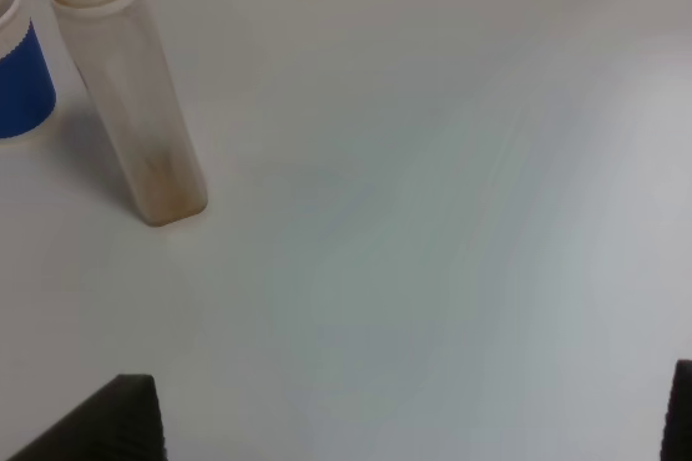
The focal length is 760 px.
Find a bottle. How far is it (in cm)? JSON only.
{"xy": [111, 36], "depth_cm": 35.0}
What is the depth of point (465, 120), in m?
0.510
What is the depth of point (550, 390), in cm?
38.7
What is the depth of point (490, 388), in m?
0.387
